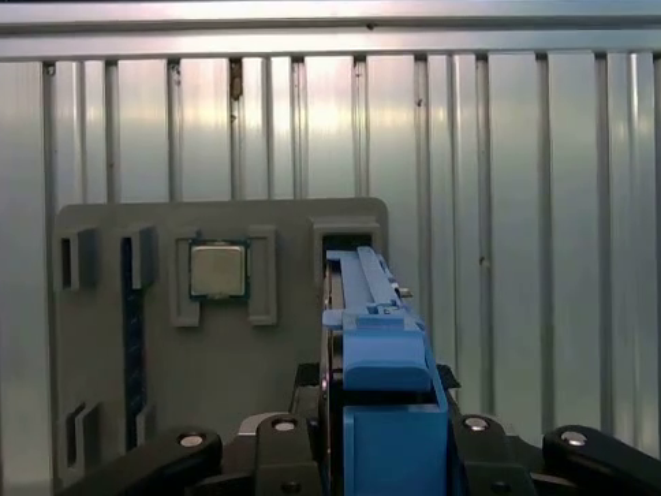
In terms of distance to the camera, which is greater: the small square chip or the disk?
small square chip
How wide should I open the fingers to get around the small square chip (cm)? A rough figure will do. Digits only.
3
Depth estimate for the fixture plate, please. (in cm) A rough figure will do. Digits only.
34
